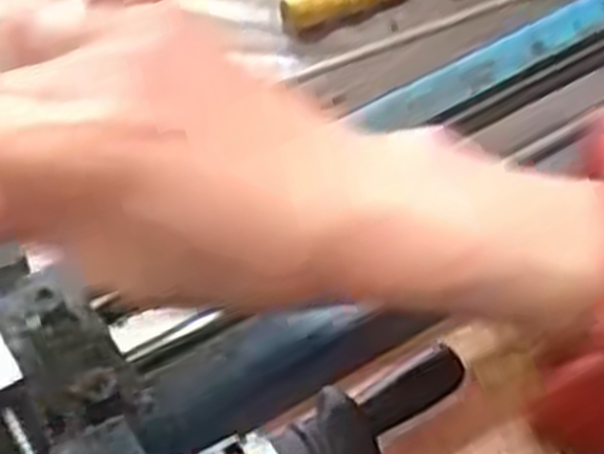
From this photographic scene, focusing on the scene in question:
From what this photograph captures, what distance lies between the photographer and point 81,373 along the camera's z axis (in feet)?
1.177

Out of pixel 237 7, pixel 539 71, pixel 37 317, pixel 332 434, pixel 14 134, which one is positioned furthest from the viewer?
pixel 237 7

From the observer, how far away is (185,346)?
37.3cm

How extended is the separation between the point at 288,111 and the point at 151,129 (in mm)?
49

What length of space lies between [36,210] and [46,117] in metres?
0.027

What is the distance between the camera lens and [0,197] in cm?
30.0

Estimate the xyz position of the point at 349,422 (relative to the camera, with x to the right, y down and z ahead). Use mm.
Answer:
(14, 58, 327)

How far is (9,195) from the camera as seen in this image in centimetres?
29.8

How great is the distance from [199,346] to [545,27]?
210 millimetres

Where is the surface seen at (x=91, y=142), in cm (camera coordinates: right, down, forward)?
(-5.4, -2.2, 28.4)

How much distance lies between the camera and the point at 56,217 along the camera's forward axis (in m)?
0.298

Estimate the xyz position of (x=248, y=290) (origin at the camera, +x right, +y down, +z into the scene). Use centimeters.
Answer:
(-1.5, 1.7, 30.2)

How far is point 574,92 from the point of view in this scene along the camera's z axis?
1.794ft

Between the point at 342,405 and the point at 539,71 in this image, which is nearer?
the point at 342,405

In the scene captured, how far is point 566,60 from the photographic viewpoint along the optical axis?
1.531ft

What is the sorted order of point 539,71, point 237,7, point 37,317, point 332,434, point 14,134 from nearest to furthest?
point 14,134
point 332,434
point 37,317
point 539,71
point 237,7

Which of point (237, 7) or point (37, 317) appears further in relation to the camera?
point (237, 7)

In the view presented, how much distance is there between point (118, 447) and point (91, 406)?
0.022 meters

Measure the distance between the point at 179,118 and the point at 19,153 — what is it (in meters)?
0.044

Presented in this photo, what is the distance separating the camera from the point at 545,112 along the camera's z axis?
0.539m

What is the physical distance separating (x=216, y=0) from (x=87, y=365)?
29.1 cm

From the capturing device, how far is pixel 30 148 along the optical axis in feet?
0.949
